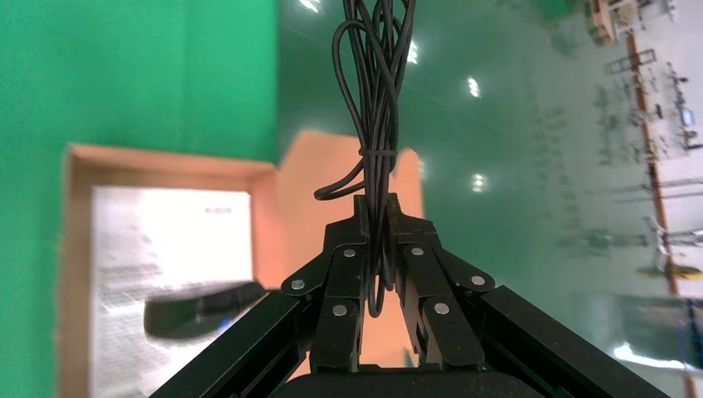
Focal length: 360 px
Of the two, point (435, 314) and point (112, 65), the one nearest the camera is point (435, 314).
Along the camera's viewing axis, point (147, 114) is 36.5 centimeters out.
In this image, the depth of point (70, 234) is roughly 30.3 centimeters.
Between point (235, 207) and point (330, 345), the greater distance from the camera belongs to point (235, 207).
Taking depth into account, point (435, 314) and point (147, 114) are 37.9 centimeters apart.
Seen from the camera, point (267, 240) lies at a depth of 38.6 centimeters.
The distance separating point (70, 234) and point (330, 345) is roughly 32.5 centimeters.
